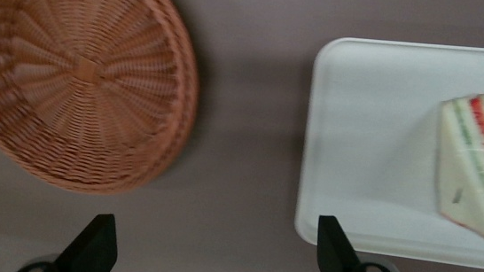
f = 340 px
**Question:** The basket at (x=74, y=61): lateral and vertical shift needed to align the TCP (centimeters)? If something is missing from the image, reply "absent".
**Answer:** You'd go 19.4cm to the left and 6.7cm up.

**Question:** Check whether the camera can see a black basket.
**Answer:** no

